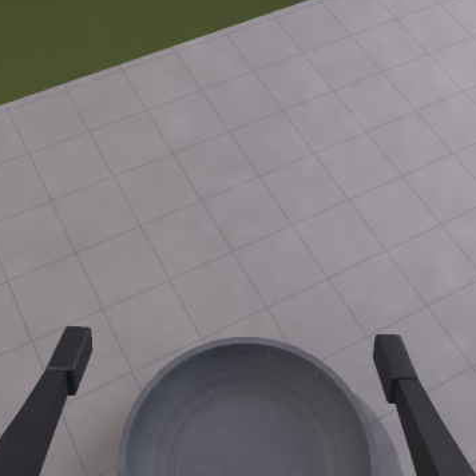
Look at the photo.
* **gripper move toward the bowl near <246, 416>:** Right 0.004 meters, then down 0.088 meters, then forward 0.086 meters
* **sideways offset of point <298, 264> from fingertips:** Right 0.030 meters
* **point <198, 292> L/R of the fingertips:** Left
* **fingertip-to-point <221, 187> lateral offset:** Left 0.009 meters
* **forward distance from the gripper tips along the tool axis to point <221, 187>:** 0.186 meters
